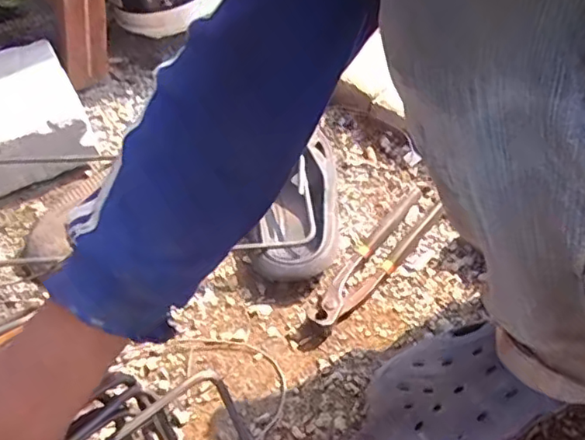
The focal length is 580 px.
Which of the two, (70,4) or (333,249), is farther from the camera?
(70,4)

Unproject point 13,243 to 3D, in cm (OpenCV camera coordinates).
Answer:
(-30.4, 2.6, 63.4)

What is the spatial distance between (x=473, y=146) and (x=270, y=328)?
0.354 metres

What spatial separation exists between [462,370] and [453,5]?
335 mm

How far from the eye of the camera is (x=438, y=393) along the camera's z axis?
1.486 ft

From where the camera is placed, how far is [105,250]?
1.032 feet

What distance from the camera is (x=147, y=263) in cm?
31.5

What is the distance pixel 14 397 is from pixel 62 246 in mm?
302

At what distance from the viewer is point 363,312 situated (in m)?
0.578

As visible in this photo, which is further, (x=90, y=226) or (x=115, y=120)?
(x=115, y=120)

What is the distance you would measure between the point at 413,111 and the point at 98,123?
2.009 feet

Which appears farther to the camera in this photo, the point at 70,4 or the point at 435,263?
the point at 70,4

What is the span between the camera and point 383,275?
0.600 m

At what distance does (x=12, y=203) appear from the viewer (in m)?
0.676

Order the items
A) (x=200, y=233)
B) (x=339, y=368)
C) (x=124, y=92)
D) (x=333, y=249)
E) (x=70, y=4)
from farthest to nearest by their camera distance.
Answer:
(x=124, y=92)
(x=70, y=4)
(x=333, y=249)
(x=339, y=368)
(x=200, y=233)

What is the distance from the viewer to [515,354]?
439mm

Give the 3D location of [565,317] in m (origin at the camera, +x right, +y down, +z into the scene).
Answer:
(0.188, 0.067, 0.401)

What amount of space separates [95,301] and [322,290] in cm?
32.4

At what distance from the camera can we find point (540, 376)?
0.433 meters

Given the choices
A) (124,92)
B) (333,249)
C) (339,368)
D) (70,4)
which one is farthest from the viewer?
(124,92)

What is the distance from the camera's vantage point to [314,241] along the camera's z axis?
0.604 meters

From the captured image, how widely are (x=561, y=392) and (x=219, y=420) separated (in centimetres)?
27.4

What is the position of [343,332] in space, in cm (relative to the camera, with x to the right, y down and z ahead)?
(4.9, 10.8, 56.1)
